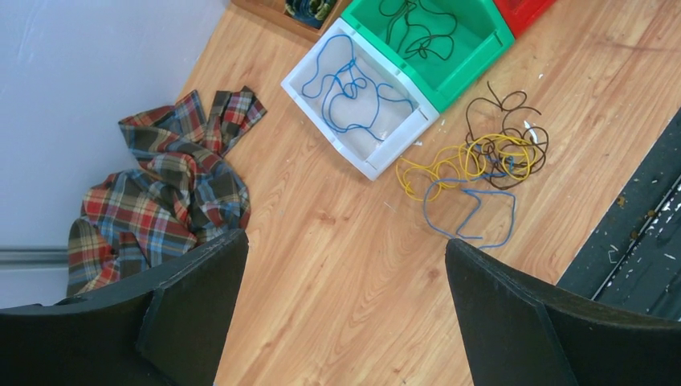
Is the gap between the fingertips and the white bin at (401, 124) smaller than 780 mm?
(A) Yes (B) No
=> A
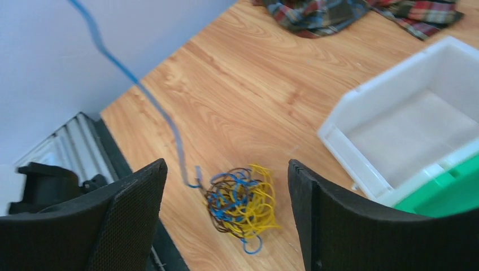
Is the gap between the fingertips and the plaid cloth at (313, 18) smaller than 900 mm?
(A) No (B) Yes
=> B
